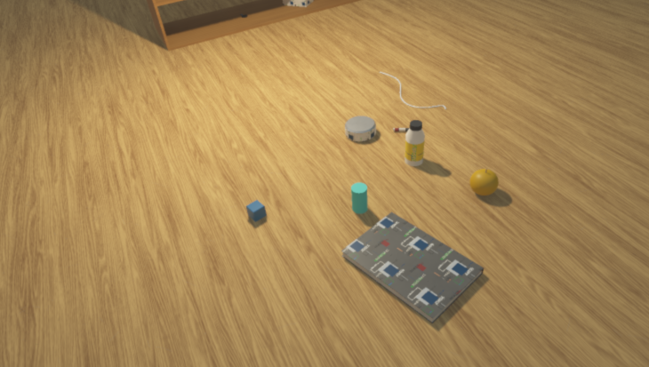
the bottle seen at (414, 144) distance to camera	1.13 meters.
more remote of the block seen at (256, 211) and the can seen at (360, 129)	The can.
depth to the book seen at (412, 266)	0.91 meters.
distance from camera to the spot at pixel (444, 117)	1.33 meters.
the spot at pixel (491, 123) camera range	1.29 meters.
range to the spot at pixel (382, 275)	0.90 meters.
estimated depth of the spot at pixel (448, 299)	0.85 meters.
